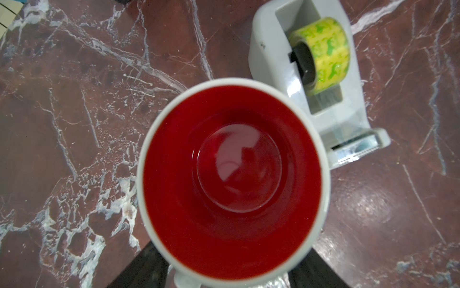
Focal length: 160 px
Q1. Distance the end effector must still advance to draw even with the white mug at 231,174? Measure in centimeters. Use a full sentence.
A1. Measured along the approach axis, the fingertips are short of the white mug at 231,174 by 5.0 centimeters.

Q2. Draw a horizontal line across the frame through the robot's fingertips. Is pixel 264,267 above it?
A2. No.

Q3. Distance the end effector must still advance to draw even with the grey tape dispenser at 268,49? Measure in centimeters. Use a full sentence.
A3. Measured along the approach axis, the fingertips are short of the grey tape dispenser at 268,49 by 5.5 centimeters.

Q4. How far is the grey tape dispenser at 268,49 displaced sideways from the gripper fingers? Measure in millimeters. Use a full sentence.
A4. Seen from the wrist camera, the grey tape dispenser at 268,49 is offset from the fingertips by 26 millimeters to the right.

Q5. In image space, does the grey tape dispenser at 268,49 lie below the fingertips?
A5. No.

